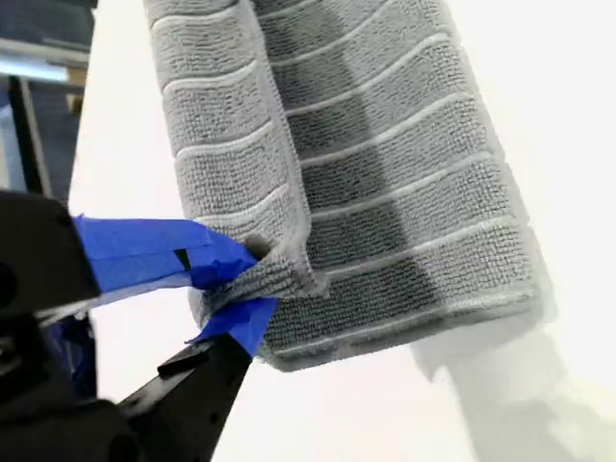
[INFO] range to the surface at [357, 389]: 212 mm.
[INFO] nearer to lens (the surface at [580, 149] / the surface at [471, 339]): The surface at [580, 149].
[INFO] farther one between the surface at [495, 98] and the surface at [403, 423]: The surface at [403, 423].
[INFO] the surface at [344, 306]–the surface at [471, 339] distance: 57 mm.
